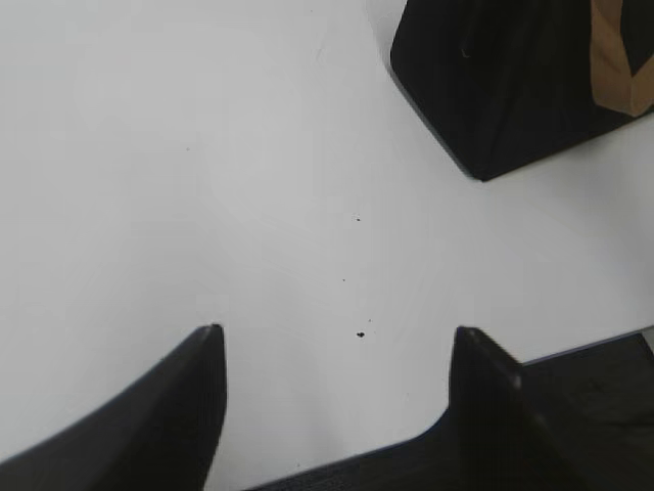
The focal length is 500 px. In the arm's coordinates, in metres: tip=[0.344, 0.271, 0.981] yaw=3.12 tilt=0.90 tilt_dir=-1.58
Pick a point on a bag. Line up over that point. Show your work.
Bag: pixel (501, 81)
Going straight down, the gripper lands at: (337, 462)
Gap right in the image ≈ 0.111 m
Gap up in the image ≈ 0.226 m
Image right, in the arm's axes = (cos(yaw), sin(yaw)) = (cos(3.12), sin(3.12)) = (-1.000, 0.022)
Image up, in the arm's axes = (-sin(yaw), cos(yaw)) = (-0.022, -1.000)
Move = gap right × image right + gap up × image up = 0.111 × (-1.000, 0.022) + 0.226 × (-0.022, -1.000) = (-0.116, -0.224) m
Target = tip + move = (0.344, 0.271) + (-0.116, -0.224) = (0.228, 0.047) m
Length of the move = √((-0.116)² + (-0.224)²) = 0.252 m
Lined up before moving (within 0.02 m)? 0.252 ≥ 0.02, so no
